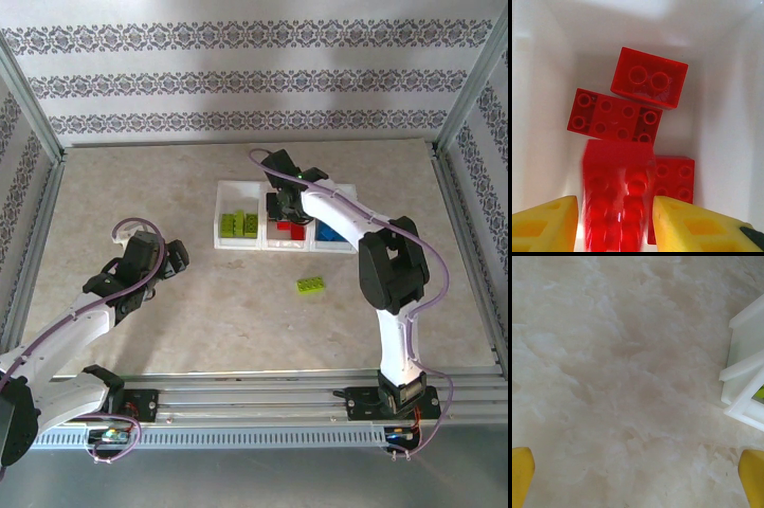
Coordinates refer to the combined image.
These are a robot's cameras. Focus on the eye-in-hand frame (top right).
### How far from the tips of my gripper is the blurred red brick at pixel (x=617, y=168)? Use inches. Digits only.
0.9

